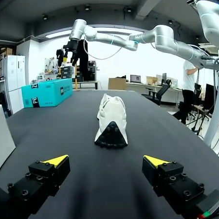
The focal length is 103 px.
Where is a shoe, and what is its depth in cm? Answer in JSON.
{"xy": [111, 121], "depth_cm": 24.1}
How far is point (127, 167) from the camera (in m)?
0.208
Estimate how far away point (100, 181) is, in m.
0.174
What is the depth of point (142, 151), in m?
0.256
